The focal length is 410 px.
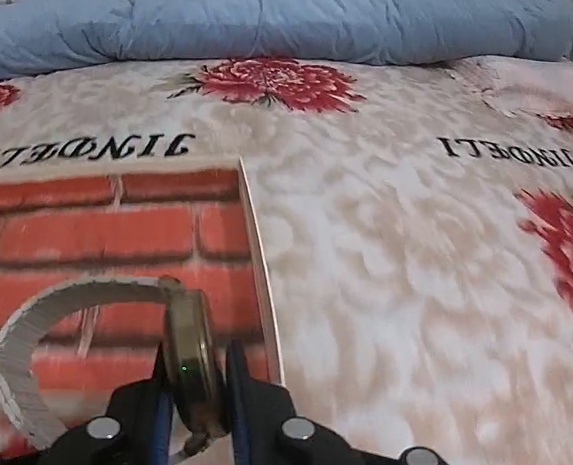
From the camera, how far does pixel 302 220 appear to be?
345 mm

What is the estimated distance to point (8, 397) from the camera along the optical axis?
89mm

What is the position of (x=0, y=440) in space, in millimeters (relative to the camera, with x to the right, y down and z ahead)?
(-160, 124, 171)

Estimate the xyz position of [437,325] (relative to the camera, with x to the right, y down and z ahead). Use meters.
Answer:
(0.109, 0.063, 0.270)

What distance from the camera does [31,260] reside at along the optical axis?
11.09 inches

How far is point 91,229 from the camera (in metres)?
0.32

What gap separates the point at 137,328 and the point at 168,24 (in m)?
0.61

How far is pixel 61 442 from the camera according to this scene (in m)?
0.06

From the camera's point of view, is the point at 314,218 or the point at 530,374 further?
the point at 314,218

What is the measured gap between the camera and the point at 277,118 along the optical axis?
0.48 meters

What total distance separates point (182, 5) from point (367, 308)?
665 mm

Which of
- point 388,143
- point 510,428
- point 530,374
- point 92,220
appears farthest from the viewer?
point 388,143

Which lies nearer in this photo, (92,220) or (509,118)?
(92,220)

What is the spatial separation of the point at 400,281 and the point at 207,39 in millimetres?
584

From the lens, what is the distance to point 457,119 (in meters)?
0.57

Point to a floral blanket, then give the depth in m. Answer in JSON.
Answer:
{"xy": [428, 273], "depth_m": 0.308}

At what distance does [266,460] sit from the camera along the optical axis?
0.236ft

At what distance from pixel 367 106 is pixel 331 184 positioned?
0.24m

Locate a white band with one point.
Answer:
(33, 336)
